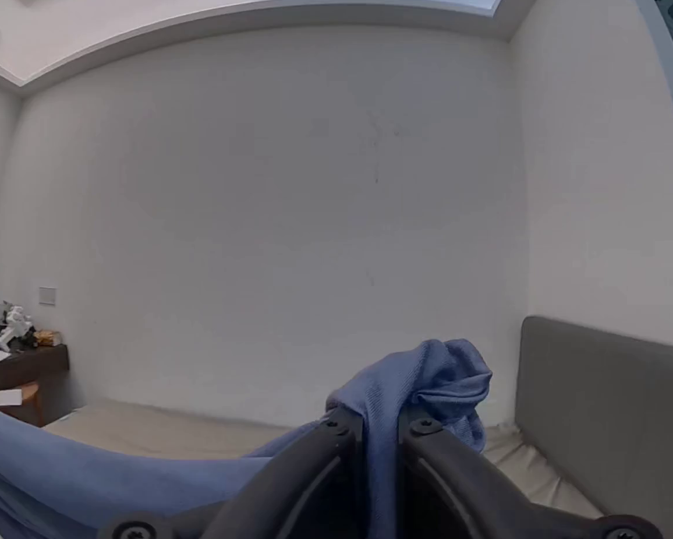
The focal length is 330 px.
Compare the depth of the spot at pixel x=641, y=330 and the spot at pixel x=362, y=237. Which is farther? Reply in plain English.
=> The spot at pixel x=362, y=237 is deeper.
Where along the depth axis is the spot at pixel x=170, y=412, counting from the camera? Reply in plain English.
=> It's roughly 4.4 feet from the lens.
Depth estimate for the spot at pixel x=292, y=394, please. Reply in plain English.
=> Somewhere near 4.3 feet.
Give me the depth of the spot at pixel x=234, y=337. Reply in plain English.
=> 4.4 feet or so.
